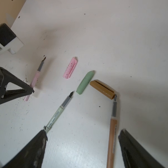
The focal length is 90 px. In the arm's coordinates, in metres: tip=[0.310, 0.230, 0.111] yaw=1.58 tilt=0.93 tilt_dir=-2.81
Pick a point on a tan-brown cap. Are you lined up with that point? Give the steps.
Tan-brown cap: at (103, 88)
Spot straight below the gripper: (102, 129)
Offset right in the picture ≈ 0.010 m
Offset up in the picture ≈ 0.073 m
Picture right, in the arm's axes = (cos(yaw), sin(yaw)) = (cos(1.58), sin(1.58)) = (-0.009, 1.000)
Picture up, in the arm's axes = (-sin(yaw), cos(yaw)) = (-1.000, -0.009)
Move = offset right × picture right + offset up × picture up = 0.010 × (-0.009, 1.000) + 0.073 × (-1.000, -0.009) = (-0.073, 0.009) m
New position = tip + move = (0.310, 0.230) + (-0.073, 0.009) = (0.237, 0.239) m
Distance to move = √((-0.073)² + 0.009²) = 0.074 m
Lined up (within 0.02 m)? 0.074 ≥ 0.02, so no
